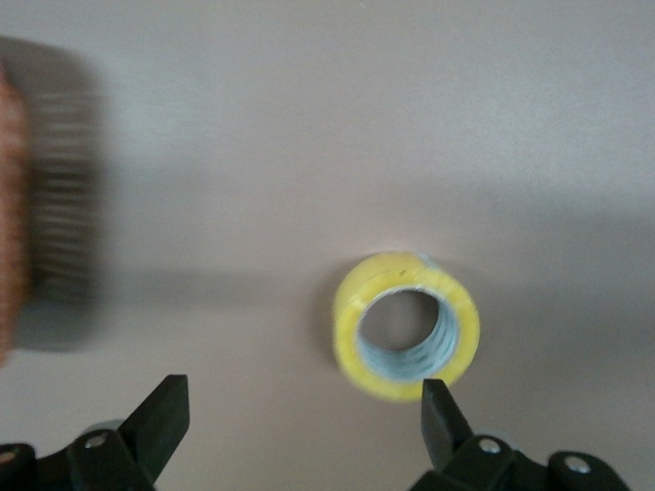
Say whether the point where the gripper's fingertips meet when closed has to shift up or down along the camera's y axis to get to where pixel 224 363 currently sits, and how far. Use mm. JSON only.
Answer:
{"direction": "down", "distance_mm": 36}

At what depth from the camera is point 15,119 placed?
0.276 m

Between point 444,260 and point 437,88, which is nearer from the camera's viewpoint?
point 437,88

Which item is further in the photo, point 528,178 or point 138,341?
point 138,341

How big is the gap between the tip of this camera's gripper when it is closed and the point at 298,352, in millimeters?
177

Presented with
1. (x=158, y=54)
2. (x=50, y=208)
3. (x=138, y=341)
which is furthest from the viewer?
(x=138, y=341)

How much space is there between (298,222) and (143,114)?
0.140 m

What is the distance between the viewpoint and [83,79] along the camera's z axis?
0.284m

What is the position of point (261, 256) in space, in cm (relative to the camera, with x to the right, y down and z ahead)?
(-5.6, 0.5, 32.0)

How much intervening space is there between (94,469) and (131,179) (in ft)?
0.830

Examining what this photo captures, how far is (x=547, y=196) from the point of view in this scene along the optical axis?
31.1cm

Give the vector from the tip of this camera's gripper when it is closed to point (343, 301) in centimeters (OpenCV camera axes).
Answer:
(2.0, -2.5, 12.8)

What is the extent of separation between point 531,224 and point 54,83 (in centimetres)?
37.5

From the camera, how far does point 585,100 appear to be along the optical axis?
0.295 m

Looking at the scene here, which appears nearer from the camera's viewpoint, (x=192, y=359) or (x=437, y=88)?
(x=437, y=88)

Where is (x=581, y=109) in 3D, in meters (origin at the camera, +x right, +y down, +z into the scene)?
(0.190, -0.106, 0.297)

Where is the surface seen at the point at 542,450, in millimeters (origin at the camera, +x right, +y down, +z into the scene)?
(195, 184, 361)

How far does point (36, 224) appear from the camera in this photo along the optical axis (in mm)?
306

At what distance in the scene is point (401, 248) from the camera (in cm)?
31.9

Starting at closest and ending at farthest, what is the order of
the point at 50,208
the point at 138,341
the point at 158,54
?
the point at 158,54 < the point at 50,208 < the point at 138,341

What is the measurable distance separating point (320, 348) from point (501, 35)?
0.914 ft

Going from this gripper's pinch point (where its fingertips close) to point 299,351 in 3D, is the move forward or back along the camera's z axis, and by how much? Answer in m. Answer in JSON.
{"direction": "forward", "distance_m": 0.174}

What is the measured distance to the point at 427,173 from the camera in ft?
1.005

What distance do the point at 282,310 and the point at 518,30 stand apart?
0.908ft

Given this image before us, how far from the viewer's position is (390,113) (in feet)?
0.971

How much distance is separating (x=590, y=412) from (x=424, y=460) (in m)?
0.155

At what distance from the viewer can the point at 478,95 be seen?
294 millimetres
